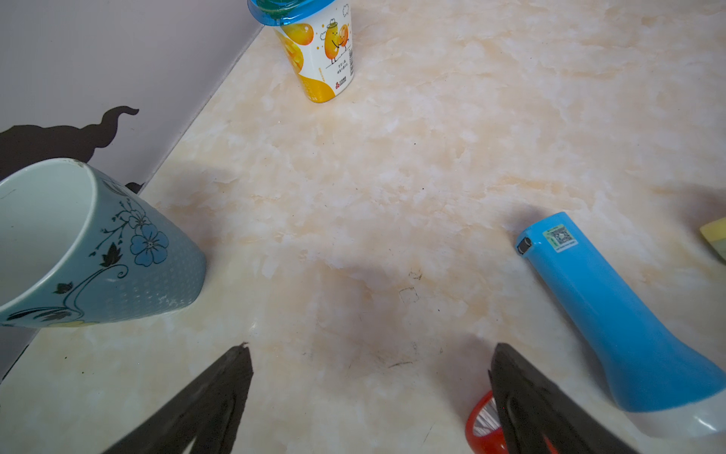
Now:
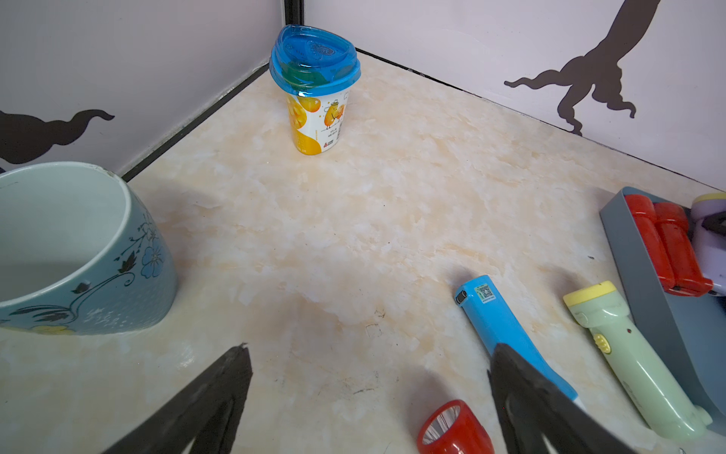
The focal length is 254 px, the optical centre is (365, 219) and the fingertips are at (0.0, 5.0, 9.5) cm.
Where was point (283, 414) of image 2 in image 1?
[313, 388]
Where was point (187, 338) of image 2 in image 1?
[218, 314]
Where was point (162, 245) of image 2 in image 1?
[160, 230]
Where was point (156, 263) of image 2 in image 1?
[154, 250]
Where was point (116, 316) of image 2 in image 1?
[135, 303]
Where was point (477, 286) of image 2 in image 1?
[548, 229]
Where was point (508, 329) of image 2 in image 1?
[597, 284]
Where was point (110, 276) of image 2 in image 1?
[93, 272]
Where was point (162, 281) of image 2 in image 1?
[174, 265]
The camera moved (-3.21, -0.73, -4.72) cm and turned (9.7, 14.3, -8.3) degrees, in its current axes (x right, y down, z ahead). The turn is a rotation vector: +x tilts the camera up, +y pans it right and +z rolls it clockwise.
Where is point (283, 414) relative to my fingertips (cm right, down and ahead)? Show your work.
Match in image 1: (313, 388)
Lens distortion: small
Corrected for the turn = (313, 388) rotated by (-9.7, -14.3, 8.3) degrees = (192, 466)
Shift in x = 192 - 283 = -91 px
Pixels from centre = 192 - 365 = -173 px
Depth = (focal length × move right - pixels from centre × move ahead) / shift = (254 × (-3.21) - (-173) × (-4.72)) / (-91) = (-815.34 - 816.56) / (-91) = -1631.9 / (-91) = 17.9 cm
Right of the camera ≈ -5.8 cm
Down from the camera ≈ 13.0 cm
From the fingertips = (right, down, depth) - fingertips = (-5.8, 13.0, 17.9) - (0.0, 5.0, 9.5) = (-5.8, 8.0, 8.4) cm
Would the fingertips close on that exact spot? no
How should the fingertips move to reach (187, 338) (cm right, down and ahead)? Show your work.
Match in image 1: (218, 314)
Lens distortion: small
Corrected for the turn = (218, 314) rotated by (-9.7, -14.3, 8.3) degrees = (75, 361)
Shift in x = 75 - 187 = -112 px
Pixels from centre = 75 - 365 = -290 px
Depth = (focal length × move right - pixels from centre × move ahead) / shift = (254 × (-3.21) - (-290) × (-4.72)) / (-112) = (-815.34 - 1368.8) / (-112) = -2184.14 / (-112) = 19.5 cm
Right of the camera ≈ -13.7 cm
Down from the camera ≈ 8.6 cm
From the fingertips = (right, down, depth) - fingertips = (-13.7, 8.6, 19.5) - (0.0, 5.0, 9.5) = (-13.7, 3.6, 10.0) cm
Would the fingertips close on that exact spot? no
